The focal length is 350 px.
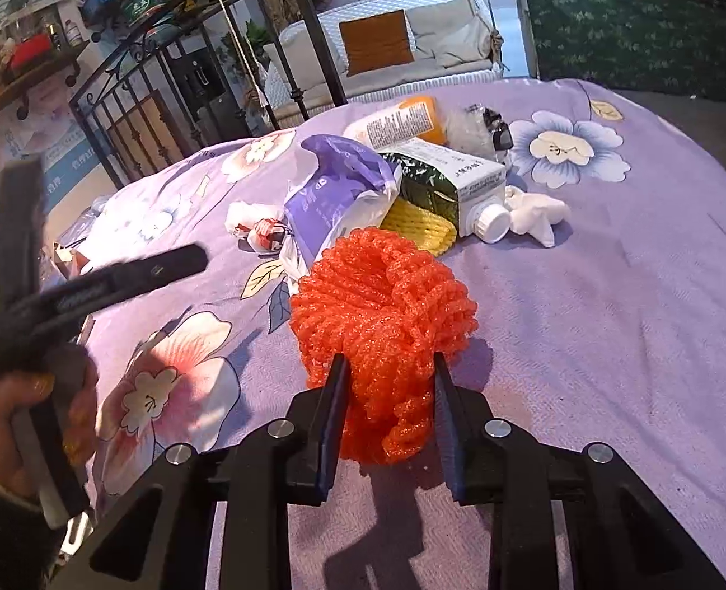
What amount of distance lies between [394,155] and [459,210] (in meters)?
0.09

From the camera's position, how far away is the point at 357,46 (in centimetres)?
153.8

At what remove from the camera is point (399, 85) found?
1224mm

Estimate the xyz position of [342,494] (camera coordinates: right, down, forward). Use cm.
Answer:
(-1.1, 8.9, 13.6)

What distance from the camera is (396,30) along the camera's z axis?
1.43 metres

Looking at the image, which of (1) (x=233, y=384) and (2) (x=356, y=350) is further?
(1) (x=233, y=384)

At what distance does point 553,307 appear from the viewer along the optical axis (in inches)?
6.78

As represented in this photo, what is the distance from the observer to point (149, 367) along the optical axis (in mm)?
245

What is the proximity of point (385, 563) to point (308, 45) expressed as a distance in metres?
2.13

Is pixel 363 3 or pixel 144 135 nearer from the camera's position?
pixel 144 135

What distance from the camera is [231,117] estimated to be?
1605 millimetres

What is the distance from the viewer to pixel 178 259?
179 millimetres

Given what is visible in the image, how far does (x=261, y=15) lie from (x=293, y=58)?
963 millimetres

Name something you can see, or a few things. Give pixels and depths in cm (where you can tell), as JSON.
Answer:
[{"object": "black metal bed rail", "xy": [315, 29], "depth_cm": 72.8}, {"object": "yellow foam net", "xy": [417, 220]}, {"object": "orange foam net", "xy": [383, 310]}]

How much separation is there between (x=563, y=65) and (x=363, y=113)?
200.0cm

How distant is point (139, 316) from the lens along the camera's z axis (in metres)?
0.31

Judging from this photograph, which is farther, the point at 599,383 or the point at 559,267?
the point at 559,267

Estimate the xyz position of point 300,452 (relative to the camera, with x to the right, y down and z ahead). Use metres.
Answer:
(-0.015, 0.037, 0.074)
